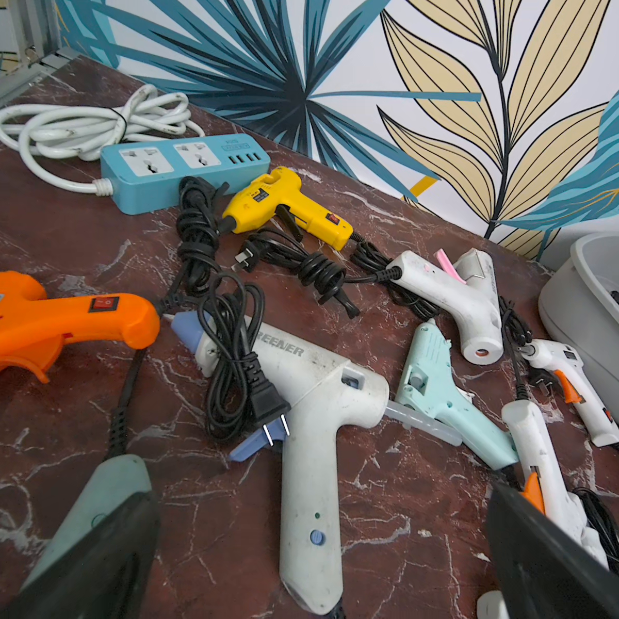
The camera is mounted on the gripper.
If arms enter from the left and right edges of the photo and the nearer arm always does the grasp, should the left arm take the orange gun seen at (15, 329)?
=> yes
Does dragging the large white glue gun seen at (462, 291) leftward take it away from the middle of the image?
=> no
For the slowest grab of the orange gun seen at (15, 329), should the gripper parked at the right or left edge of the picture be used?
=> right
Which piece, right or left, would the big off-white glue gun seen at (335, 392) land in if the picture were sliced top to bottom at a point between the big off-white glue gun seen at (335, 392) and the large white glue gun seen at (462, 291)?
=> left
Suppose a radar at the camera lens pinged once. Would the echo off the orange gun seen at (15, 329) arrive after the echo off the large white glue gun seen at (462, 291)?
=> no
